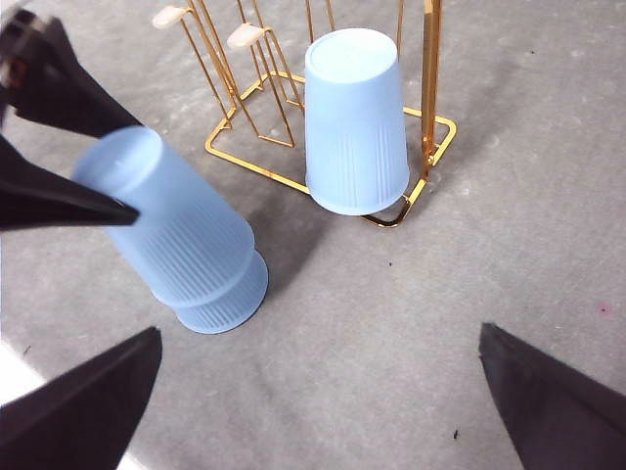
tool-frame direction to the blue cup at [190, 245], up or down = Down.
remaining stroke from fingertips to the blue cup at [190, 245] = 5.8 inches.
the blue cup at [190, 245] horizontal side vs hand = Left.
